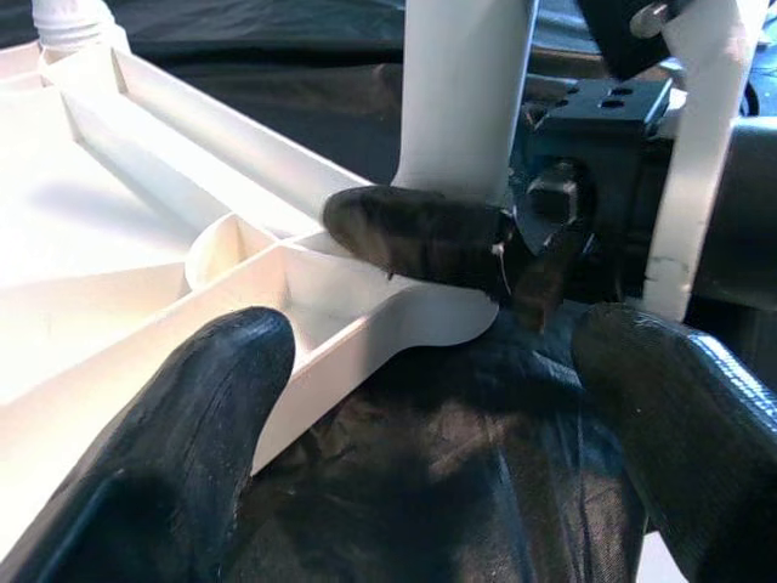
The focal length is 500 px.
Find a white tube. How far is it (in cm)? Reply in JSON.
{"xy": [468, 47], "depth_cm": 13.1}
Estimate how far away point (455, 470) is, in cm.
15.8
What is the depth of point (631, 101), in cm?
12.1
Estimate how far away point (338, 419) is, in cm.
17.2
